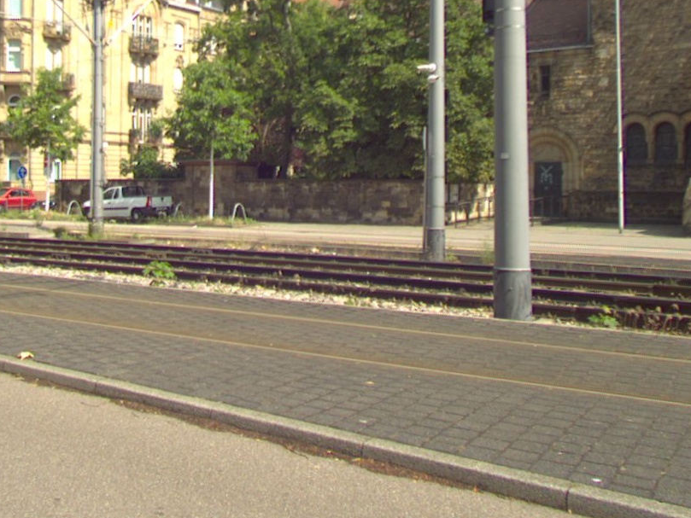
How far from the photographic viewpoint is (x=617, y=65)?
1164 inches

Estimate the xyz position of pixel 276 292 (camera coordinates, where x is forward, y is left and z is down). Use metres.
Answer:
(11.74, 0.97, 0.44)

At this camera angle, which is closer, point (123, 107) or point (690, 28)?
point (690, 28)

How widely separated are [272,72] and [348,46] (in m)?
7.76

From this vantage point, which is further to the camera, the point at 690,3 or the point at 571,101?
the point at 571,101

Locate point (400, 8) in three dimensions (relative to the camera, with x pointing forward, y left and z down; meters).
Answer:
(33.07, -2.09, -9.42)

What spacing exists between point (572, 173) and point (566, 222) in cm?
205

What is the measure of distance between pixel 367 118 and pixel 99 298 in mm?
23982

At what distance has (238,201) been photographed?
37.1m

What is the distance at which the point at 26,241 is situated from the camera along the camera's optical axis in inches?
934

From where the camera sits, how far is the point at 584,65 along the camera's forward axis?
35745 mm

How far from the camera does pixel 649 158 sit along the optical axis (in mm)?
34946

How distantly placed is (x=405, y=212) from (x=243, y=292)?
21244 millimetres

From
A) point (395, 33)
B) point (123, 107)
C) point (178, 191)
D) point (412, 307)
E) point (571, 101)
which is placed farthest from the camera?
point (123, 107)

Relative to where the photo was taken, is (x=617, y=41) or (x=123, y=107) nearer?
(x=617, y=41)

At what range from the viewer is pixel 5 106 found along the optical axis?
2163 inches

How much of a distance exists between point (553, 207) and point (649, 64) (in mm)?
6471

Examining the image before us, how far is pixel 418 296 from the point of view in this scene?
1102cm

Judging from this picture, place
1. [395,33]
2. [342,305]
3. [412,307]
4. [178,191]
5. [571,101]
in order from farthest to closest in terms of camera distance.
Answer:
[178,191], [571,101], [395,33], [342,305], [412,307]

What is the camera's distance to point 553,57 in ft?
119

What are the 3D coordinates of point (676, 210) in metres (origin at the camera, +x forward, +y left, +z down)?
(34.42, -12.10, -1.90)

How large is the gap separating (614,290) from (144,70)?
57.3 meters

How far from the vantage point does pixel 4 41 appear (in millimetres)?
53854
